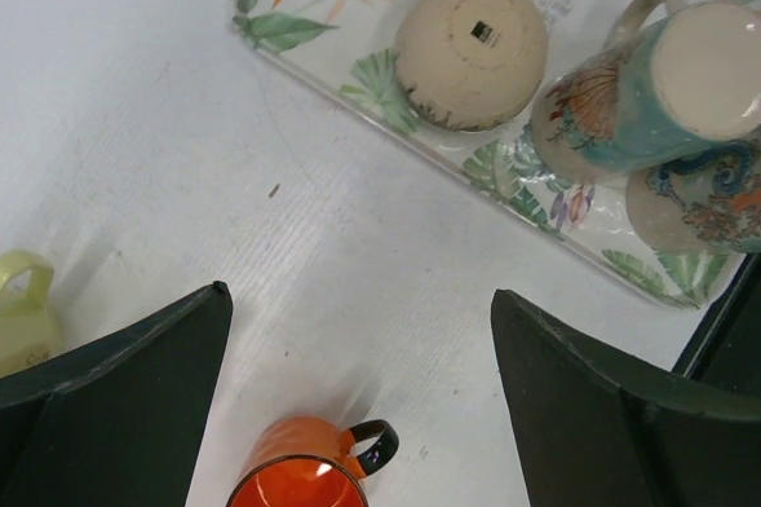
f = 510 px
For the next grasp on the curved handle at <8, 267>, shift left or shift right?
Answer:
Left, I think.
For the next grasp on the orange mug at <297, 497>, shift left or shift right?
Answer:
Left, I think.
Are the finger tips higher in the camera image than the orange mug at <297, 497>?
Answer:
Yes.
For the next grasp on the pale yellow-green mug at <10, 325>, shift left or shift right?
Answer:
Left, I think.
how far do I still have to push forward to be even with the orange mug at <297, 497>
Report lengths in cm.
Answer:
About 0.9 centimeters.
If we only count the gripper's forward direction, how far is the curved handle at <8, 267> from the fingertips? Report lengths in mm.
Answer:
80 millimeters from the fingertips.
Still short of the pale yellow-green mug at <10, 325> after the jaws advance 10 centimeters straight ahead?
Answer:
no
